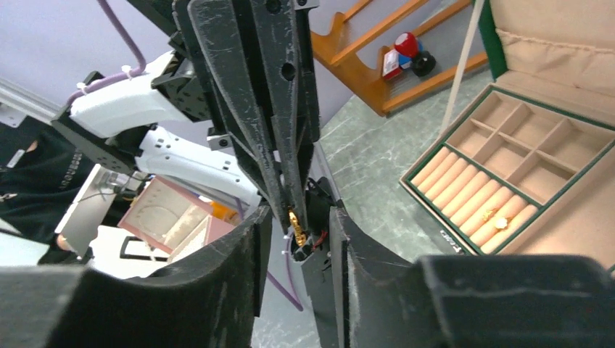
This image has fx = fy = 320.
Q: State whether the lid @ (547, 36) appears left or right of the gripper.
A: Right
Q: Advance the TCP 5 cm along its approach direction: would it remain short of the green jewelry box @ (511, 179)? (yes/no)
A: Yes
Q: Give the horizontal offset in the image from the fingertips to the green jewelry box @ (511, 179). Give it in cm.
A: Right 20.8 cm
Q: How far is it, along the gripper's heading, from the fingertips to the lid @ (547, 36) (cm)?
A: 20.8 cm
